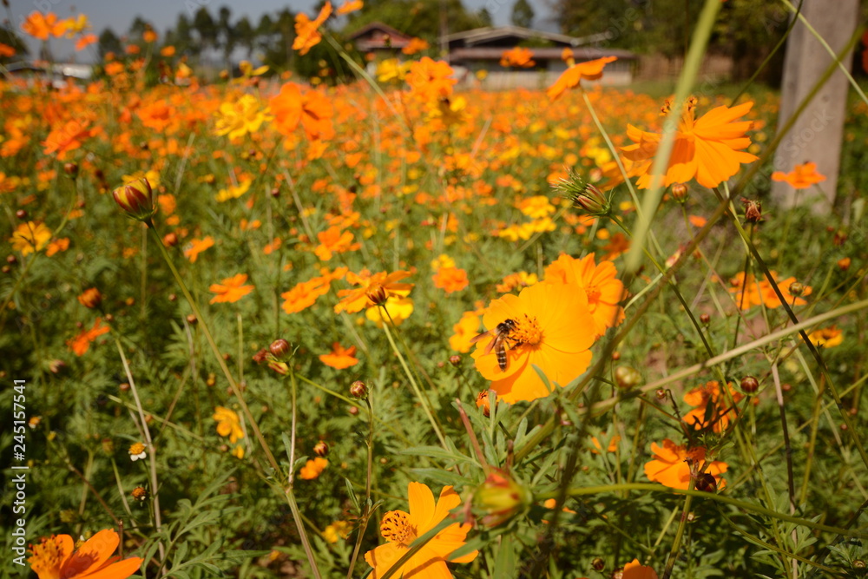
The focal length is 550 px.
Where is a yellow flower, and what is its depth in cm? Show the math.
Pixel: (240, 117)
Edges: (214, 128), (265, 107)
Size in pixels = sqrt((265 - 214)**2 + (128 - 107)**2) = 55 px
Real size ~ 5.4 cm
Distance = focal length * real size / size in pixels = 550 * 5.4 / 55 = 54.0 cm
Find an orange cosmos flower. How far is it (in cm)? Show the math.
Pixel: (697, 147)
Edges: (626, 157), (749, 138)
Size in pixels = sqrt((749 - 626)**2 + (157 - 138)**2) = 124 px
Real size ~ 5.5 cm
Distance = focal length * real size / size in pixels = 550 * 5.5 / 124 = 24.4 cm
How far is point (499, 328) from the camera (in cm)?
26.1
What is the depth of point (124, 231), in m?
0.793
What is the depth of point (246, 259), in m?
0.609
